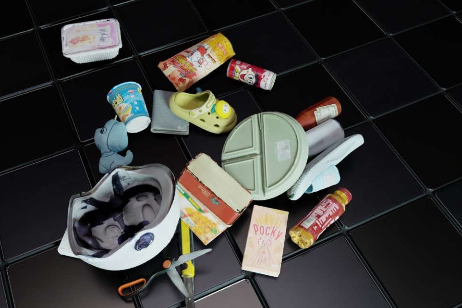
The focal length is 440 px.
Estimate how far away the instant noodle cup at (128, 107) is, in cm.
117.8
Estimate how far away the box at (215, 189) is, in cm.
102.4
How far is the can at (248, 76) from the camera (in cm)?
126.0
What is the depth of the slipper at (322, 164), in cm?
106.9
